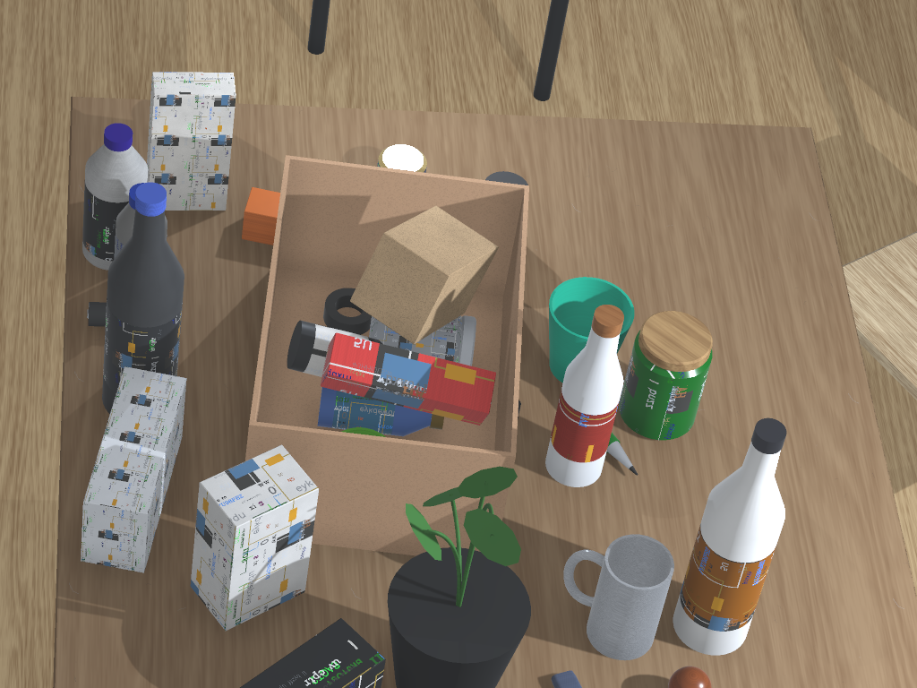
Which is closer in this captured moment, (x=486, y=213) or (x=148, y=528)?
(x=148, y=528)

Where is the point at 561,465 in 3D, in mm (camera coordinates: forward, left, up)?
(2936, -107, -126)

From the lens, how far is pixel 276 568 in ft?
9.022

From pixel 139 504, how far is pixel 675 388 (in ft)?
1.907

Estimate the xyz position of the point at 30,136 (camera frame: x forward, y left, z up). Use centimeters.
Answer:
(444.9, 67.2, 32.6)

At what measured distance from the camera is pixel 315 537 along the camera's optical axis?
2852 millimetres

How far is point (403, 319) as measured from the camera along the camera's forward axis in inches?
113.61

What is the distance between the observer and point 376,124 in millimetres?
3289

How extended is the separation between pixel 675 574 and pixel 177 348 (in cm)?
55.9

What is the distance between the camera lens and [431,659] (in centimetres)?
263.6

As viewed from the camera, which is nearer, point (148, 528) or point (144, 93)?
point (148, 528)

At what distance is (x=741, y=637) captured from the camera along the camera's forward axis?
2.824 meters

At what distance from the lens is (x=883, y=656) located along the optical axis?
2.853 meters

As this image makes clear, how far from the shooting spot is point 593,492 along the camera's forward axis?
2.952 meters

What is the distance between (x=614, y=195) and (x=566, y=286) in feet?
0.866

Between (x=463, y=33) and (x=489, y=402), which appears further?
(x=463, y=33)

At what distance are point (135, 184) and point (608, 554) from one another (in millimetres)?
647
